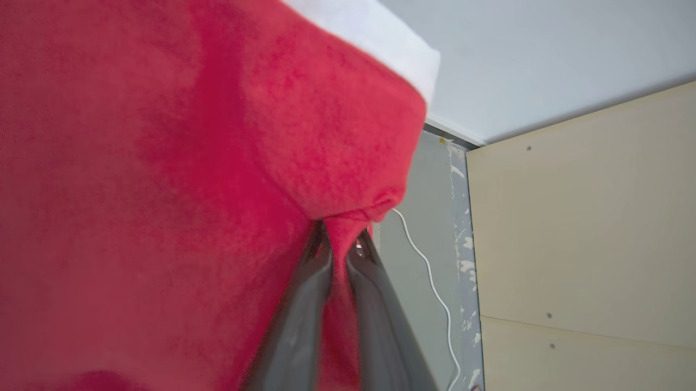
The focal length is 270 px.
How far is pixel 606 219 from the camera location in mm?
622

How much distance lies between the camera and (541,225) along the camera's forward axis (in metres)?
0.731

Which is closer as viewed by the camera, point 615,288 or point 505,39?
point 505,39

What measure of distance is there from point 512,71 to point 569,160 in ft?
0.947

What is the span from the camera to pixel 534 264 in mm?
741

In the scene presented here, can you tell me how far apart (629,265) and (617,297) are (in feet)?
0.265

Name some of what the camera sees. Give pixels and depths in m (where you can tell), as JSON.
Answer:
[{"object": "beige panel", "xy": [588, 228], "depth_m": 0.648}, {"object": "white cable", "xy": [429, 271]}, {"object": "red cloth", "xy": [162, 190]}]

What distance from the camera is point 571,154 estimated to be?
0.659 meters

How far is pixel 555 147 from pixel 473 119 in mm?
225

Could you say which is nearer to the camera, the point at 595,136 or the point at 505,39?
the point at 505,39

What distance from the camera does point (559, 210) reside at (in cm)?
69.2

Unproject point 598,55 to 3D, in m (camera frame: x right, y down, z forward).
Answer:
(0.510, -0.328, 0.509)

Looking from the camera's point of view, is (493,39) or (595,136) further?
(595,136)

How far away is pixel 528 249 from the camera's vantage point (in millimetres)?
756

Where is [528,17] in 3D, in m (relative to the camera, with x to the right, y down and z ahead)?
(0.313, -0.345, 0.440)

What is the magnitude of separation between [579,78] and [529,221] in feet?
1.232

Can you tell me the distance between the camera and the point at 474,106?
27.14 inches

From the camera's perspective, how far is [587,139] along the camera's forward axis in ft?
2.074
